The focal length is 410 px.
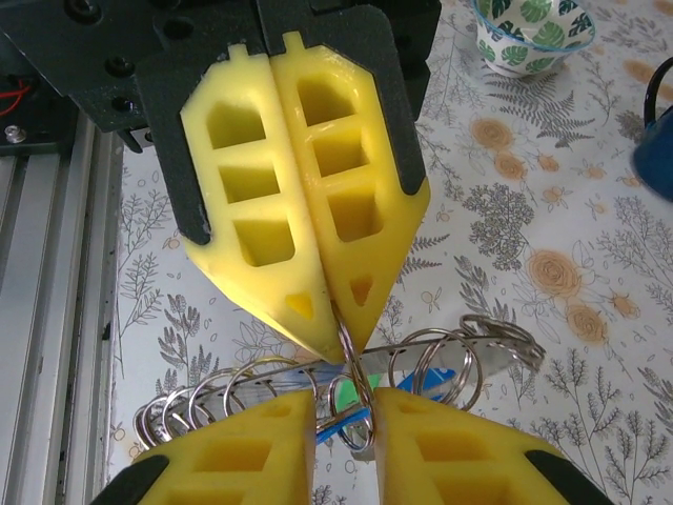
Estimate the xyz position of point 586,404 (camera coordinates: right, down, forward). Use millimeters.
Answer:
(157, 97, 259)

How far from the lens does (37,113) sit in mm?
321

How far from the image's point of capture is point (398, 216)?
0.278 feet

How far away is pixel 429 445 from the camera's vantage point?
7.1cm

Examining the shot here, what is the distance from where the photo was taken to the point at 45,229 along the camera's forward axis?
0.922 ft

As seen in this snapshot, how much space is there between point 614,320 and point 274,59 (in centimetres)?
31.1

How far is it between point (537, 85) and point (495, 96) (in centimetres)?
5.7

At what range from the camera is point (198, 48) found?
0.084 m

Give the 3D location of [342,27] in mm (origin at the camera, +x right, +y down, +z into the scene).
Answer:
(1, -46, 83)

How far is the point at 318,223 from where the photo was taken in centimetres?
8.2

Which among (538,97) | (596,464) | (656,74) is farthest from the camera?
(538,97)

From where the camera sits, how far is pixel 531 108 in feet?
1.334

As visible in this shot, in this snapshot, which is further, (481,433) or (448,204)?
(448,204)

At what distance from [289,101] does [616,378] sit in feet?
0.966

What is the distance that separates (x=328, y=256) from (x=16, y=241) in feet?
0.949

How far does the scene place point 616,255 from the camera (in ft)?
1.062

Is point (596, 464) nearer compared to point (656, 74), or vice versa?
point (596, 464)

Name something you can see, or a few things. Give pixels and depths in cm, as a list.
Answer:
- flowered table (547, 210): 33.9 cm
